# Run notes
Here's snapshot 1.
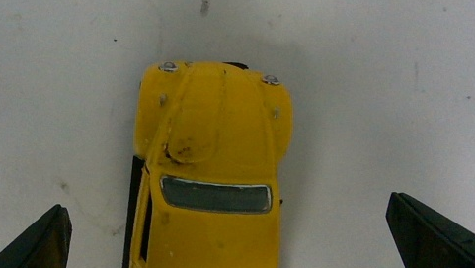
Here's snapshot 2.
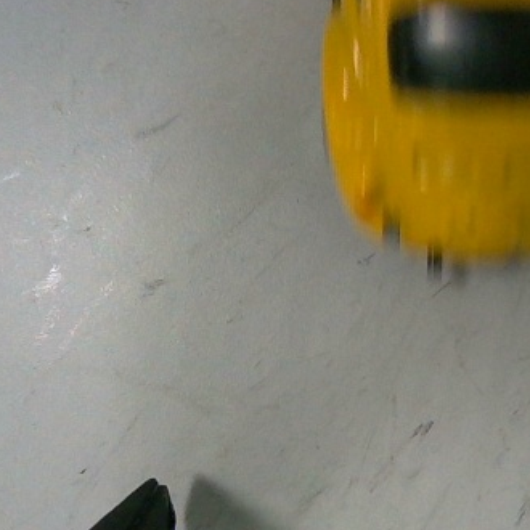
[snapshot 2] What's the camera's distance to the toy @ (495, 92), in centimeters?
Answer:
7cm.
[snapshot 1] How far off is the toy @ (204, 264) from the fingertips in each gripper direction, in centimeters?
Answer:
Left by 0cm, then down by 1cm, then back by 1cm.
